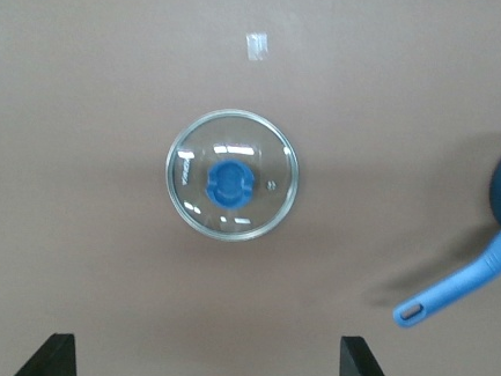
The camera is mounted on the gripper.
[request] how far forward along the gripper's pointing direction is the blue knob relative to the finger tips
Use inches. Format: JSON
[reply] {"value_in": 14.7}
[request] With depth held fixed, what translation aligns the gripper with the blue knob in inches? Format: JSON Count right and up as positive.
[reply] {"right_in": 0.0, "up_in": 1.1}
